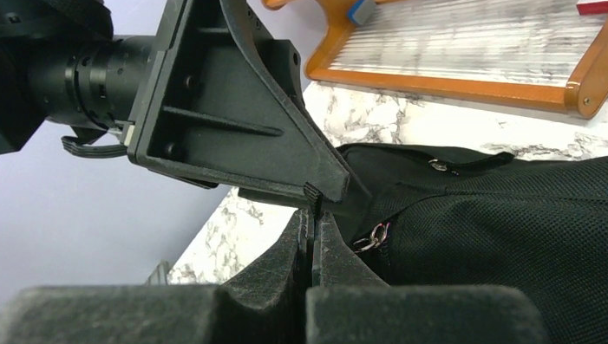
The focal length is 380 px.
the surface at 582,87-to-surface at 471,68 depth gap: 15.0 centimetres
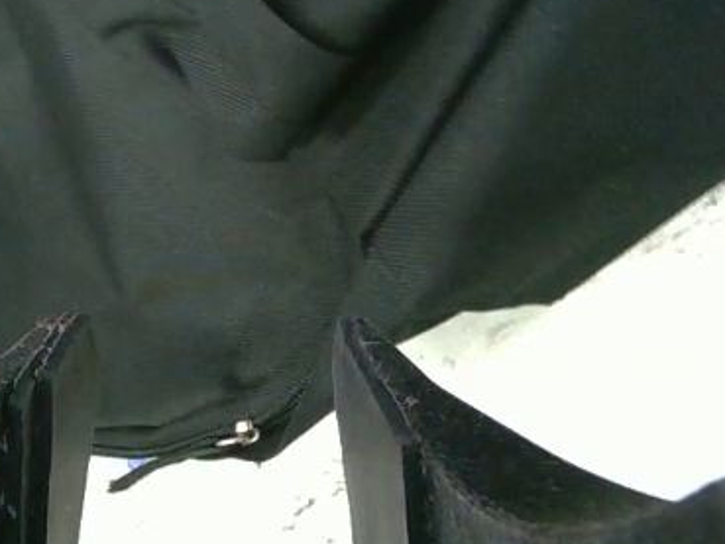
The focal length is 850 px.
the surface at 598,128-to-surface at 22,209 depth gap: 10.6 centimetres
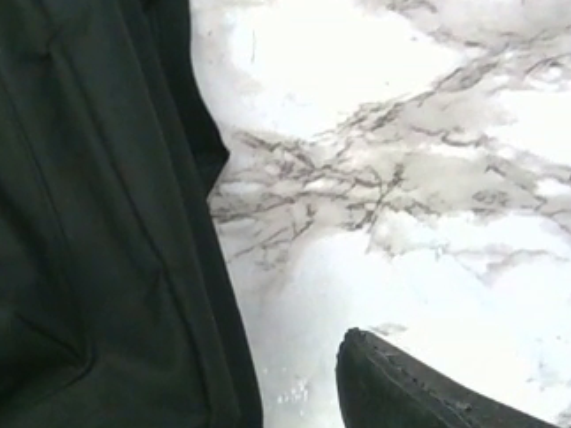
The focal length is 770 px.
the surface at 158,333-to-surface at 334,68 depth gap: 13.3 centimetres
